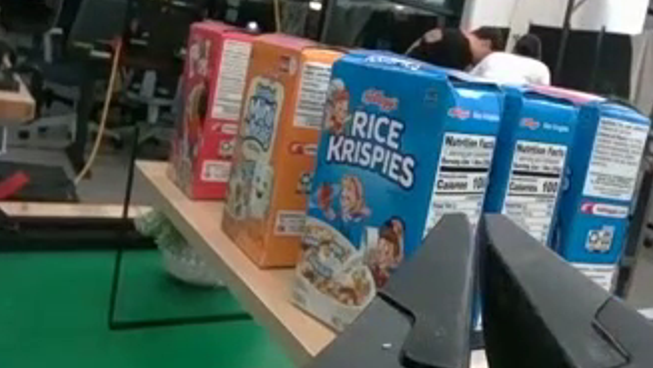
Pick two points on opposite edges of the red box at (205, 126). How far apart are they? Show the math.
Real size ~ 12.1 cm
Opposite edges: (194, 198), (223, 25)
Size in the image = sqrt((223 - 194)**2 + (198 - 25)**2) = 175 px
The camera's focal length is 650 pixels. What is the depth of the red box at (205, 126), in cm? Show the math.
Distance = focal length * real size / size in the image = 650 * 12.1 / 175 = 44.9 cm
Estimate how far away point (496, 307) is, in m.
0.091
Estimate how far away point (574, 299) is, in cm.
7.5
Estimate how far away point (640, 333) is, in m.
0.067
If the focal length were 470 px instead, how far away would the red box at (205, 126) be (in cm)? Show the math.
Distance = focal length * real size / size in the image = 470 * 12.1 / 175 = 32.5 cm
